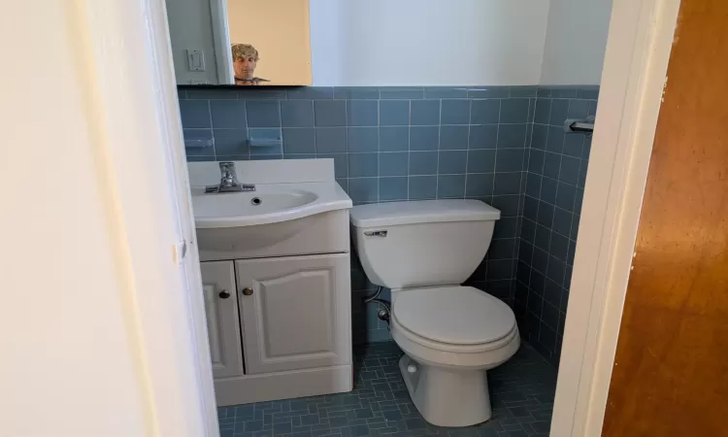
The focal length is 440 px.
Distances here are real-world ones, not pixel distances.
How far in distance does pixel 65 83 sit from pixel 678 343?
932 millimetres

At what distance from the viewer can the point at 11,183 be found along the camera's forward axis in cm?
46

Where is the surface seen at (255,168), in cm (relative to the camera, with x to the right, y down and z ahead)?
(-42, -19, 170)

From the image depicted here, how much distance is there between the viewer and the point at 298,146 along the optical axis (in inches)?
67.5

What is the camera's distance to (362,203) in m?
1.83

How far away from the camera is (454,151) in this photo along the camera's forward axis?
1.84 metres

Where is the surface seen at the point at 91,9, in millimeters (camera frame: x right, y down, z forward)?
(-269, -206, 434)

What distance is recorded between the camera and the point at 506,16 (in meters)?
1.71

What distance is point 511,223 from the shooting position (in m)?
1.98

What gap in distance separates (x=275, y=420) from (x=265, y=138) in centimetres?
104

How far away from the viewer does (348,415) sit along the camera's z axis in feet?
5.30

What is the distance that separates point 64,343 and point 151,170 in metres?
0.23

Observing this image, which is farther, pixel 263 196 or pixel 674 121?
pixel 263 196

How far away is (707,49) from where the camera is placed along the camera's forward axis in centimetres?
58

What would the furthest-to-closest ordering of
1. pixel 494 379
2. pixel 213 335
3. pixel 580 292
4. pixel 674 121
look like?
pixel 494 379 > pixel 213 335 > pixel 580 292 > pixel 674 121

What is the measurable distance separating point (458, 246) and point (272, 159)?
2.61 ft

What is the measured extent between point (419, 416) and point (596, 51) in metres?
1.42

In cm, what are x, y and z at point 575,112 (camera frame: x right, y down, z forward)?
(77, -39, 160)

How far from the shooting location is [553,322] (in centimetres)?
183

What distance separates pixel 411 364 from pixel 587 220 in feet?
4.08

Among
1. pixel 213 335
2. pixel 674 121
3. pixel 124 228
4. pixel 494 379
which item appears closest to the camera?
pixel 124 228

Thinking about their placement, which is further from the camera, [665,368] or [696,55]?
[665,368]
